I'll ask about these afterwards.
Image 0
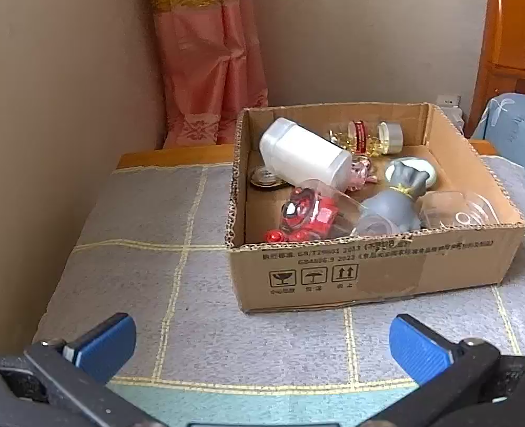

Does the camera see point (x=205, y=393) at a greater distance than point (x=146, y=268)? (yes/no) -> No
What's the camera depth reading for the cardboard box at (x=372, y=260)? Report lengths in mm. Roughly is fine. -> About 289 mm
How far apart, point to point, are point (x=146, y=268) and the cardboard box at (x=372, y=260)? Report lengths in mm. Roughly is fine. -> About 213 mm
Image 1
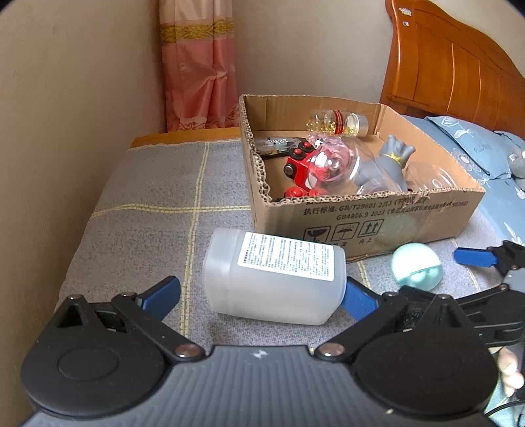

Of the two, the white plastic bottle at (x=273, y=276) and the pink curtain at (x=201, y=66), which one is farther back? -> The pink curtain
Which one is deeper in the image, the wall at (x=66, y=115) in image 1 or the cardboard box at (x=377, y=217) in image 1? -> The wall
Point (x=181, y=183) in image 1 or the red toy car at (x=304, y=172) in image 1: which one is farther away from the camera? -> Point (x=181, y=183) in image 1
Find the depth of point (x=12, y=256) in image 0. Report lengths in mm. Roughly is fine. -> About 376 mm
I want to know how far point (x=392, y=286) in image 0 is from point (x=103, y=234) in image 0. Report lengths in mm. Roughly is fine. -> About 303 mm
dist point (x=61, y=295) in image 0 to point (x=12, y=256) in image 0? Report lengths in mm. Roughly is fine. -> About 97 mm
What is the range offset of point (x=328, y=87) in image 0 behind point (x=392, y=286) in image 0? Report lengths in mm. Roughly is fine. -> About 877 mm
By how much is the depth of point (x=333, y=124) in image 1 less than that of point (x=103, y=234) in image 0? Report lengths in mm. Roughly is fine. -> 83 mm
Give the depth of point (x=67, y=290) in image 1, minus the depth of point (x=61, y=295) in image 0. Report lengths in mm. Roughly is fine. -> -176 mm
